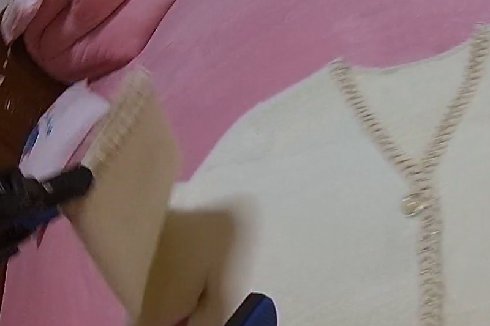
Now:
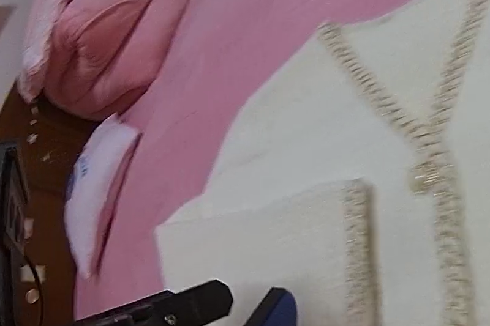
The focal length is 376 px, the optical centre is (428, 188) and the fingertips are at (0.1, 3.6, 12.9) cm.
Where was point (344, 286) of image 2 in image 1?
[330, 279]
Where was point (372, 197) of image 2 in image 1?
[365, 213]
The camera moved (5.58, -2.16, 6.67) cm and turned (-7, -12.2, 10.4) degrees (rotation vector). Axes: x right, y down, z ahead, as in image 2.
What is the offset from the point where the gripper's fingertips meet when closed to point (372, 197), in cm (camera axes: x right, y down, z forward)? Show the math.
In image 1: (365, 213)
Lens distortion: small
Without the rotation = (365, 213) rotated by (7, 12.2, -10.4) degrees = (447, 171)
Parallax in x = 447 - 372 = 75 px
Pixels from centre = 447 - 428 = 19 px
Depth = (focal length * move right - pixels from centre * move ahead) / parallax = (376 * 5.58 - 19 * 6.67) / 75 = (2098.08 - 126.73) / 75 = 1971.35 / 75 = 26.3 cm
Right of the camera = (x - centre x) * depth / focal length = (372 - 428) * 26.3 / 376 = -3.9 cm
Down from the camera = (y - centre y) * depth / focal length = (197 - 188) * 26.3 / 376 = 0.6 cm
Offset = (right, down, depth) - fingertips = (-3.9, 0.6, 26.3) - (0.1, 3.6, 12.9) = (-4.0, -3.0, 13.4) cm
Between the fingers? no
